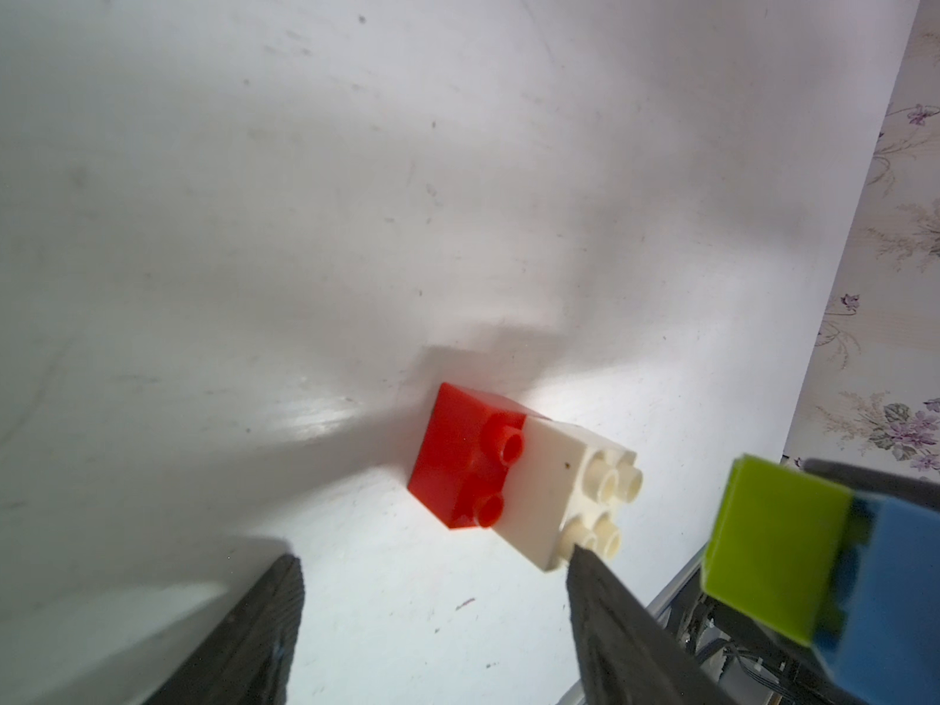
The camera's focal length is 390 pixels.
Prompt: How far should the hand move laterally to line up with the lime-green brick at (765, 550)? [cm] A rough figure will do. Leave out the unit. Count right as positive.
Response: +7

Prompt: How far apart sideways are the gripper tips and the white brick at (568, 489), and in what direction? [cm] A rough figure will do. Leave out the unit. Count right as positive.
Response: +3

Prompt: how far should the hand go to the side and up or down to be in front of the red brick at (459, 456)
[cm] A rough figure will do. Leave out the unit. Count right and down as positive.
Response: [+1, -2]

Prompt: In its own camera frame, must the tool tip rise or drop to point straight at the lime-green brick at (765, 550)?
Response: up

